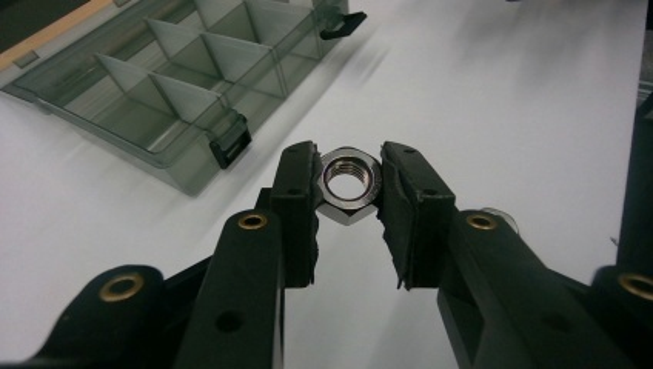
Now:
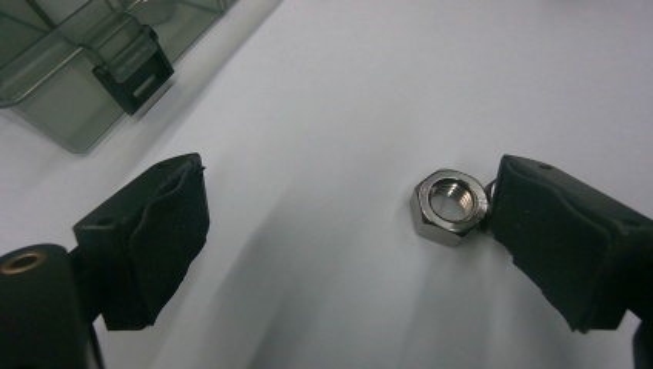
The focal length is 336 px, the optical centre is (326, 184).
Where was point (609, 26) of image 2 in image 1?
[570, 102]
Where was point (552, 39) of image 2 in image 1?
[526, 112]
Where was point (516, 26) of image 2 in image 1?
[499, 103]
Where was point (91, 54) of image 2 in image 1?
[210, 135]
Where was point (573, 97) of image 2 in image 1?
[539, 156]
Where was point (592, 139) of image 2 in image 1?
[551, 186]
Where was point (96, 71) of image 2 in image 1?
[211, 144]
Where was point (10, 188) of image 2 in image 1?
[149, 218]
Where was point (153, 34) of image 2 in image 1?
[244, 119]
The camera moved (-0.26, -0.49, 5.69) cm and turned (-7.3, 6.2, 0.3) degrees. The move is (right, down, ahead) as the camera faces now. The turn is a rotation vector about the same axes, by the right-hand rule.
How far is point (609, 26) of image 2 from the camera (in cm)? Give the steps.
In image 1: (570, 102)
Lens distortion: small
With the camera's turn undone = (570, 102) rotated by (7.3, -6.2, -0.3) degrees = (526, 61)
Shift in x = 526 − 609 = -83 px
Pixels from centre = 526 − 326 = 200 px
Depth = (focal length × move right − pixels from centre × move ahead) / shift = (336 × (-0.26) − 200 × 5.69) / (-83) = (-87.36 − 1138) / (-83) = -1225.36 / (-83) = 14.8 cm
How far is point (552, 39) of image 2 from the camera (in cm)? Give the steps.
In image 1: (526, 112)
Lens distortion: small
With the camera's turn undone = (526, 112) rotated by (7.3, -6.2, -0.3) degrees = (485, 70)
Shift in x = 485 − 552 = -67 px
Pixels from centre = 485 − 326 = 159 px
Depth = (focal length × move right − pixels from centre × move ahead) / shift = (336 × (-0.26) − 159 × 5.69) / (-67) = (-87.36 − 904.71) / (-67) = -992.07 / (-67) = 14.8 cm
